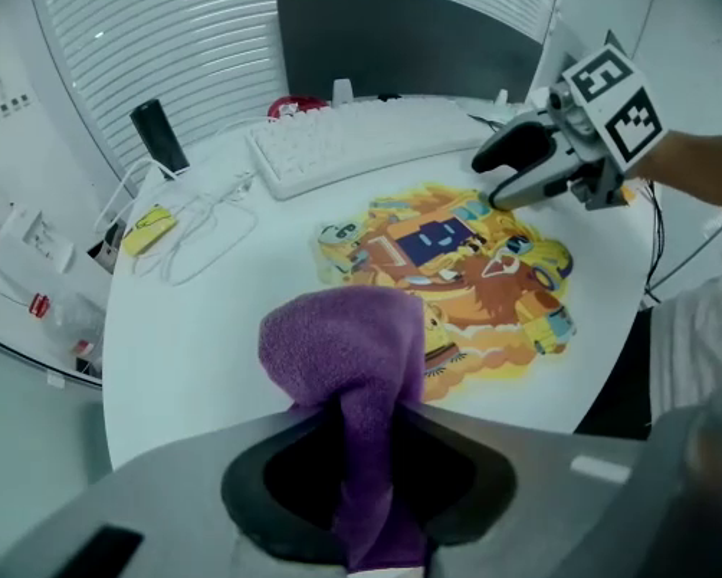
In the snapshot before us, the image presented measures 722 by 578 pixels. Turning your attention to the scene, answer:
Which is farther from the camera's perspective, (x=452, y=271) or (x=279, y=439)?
(x=452, y=271)

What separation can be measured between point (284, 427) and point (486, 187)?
0.972ft

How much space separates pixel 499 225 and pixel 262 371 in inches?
9.51

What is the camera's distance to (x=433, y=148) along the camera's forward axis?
250 millimetres

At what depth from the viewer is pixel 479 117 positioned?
0.375m

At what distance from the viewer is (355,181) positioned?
8.74 inches

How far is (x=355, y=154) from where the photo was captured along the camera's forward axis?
0.685ft

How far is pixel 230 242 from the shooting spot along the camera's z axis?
7.05 inches

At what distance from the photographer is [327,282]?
15.6cm

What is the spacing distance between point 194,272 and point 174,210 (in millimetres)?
121

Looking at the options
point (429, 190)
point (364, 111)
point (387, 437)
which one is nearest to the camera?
point (387, 437)

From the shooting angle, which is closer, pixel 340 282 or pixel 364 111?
pixel 340 282

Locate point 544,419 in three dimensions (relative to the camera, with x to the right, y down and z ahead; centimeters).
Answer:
(12.2, 8.6, 10.5)

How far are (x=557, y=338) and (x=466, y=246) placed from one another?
0.106 metres

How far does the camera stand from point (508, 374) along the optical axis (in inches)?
4.76

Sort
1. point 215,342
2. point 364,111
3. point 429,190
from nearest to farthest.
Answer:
1. point 215,342
2. point 429,190
3. point 364,111

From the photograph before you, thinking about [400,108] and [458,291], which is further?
[400,108]

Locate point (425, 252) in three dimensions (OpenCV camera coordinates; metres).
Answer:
(0.052, -0.030, 0.171)

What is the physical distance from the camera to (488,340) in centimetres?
13.3

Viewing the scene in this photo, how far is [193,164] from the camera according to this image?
0.266m

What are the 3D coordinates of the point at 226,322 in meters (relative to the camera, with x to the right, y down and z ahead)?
(-0.096, 0.024, 0.141)

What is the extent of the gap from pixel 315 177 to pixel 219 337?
0.551 feet

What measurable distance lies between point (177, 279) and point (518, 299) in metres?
0.287
